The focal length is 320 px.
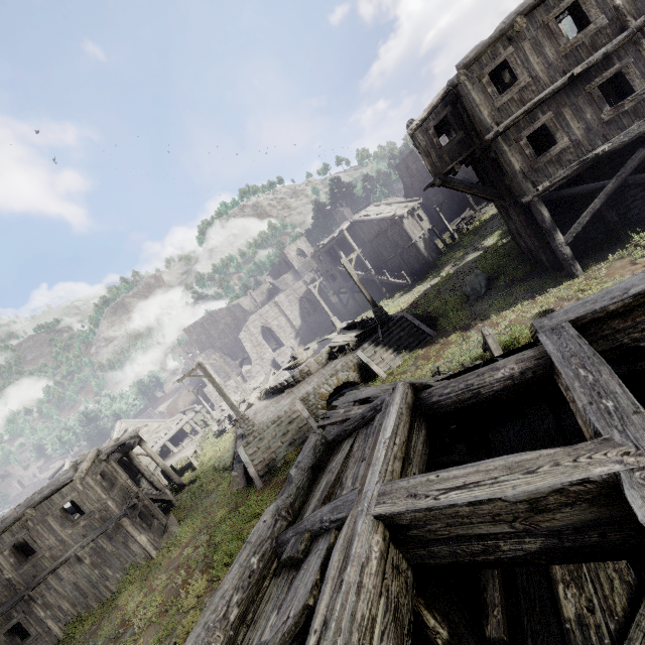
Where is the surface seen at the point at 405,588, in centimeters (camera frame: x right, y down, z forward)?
(80, 254, 309)

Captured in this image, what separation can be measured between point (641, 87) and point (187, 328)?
6062 centimetres

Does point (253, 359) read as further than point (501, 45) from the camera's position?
Yes

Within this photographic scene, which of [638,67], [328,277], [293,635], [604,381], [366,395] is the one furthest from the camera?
[328,277]

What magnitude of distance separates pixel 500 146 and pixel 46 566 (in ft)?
85.8

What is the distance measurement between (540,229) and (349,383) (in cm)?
1256

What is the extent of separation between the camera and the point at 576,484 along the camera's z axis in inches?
94.7

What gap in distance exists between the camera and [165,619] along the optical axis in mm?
10656

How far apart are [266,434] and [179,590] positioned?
679 centimetres

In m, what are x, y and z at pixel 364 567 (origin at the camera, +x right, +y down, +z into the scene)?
(0.38, 2.21, 2.91)

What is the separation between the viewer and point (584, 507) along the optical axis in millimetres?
2447

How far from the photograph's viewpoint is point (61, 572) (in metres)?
14.4

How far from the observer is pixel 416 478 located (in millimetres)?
3410

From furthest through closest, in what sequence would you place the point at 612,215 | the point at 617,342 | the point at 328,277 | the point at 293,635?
the point at 328,277 → the point at 612,215 → the point at 617,342 → the point at 293,635

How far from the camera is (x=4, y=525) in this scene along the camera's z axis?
1402 cm

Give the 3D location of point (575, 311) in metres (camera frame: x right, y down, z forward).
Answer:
(3.35, -0.14, 4.27)

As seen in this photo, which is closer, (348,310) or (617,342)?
(617,342)

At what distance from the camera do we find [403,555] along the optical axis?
3316 millimetres

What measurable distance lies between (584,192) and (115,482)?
24753 mm

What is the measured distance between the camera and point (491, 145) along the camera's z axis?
13.4 m

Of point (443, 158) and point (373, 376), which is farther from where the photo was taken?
point (373, 376)

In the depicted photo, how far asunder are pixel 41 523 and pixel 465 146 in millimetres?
25660

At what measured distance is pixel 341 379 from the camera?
17906 millimetres
